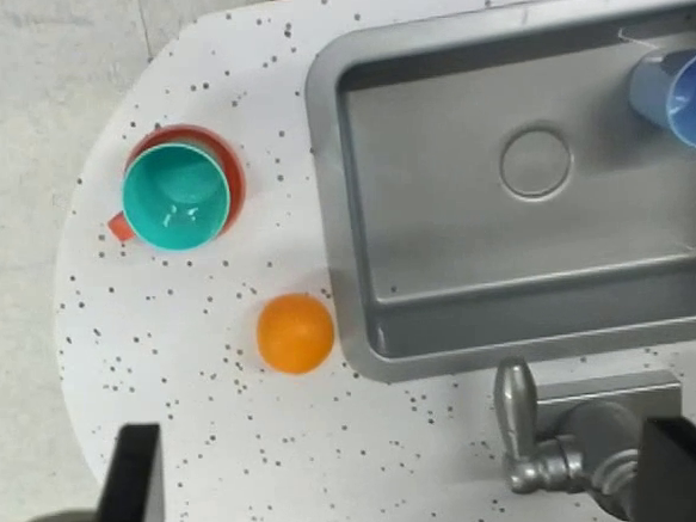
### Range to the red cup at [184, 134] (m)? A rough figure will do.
about 0.40 m

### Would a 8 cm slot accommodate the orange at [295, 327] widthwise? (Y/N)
Y

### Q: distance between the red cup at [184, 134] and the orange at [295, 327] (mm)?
about 109 mm

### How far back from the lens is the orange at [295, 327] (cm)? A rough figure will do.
about 44 cm

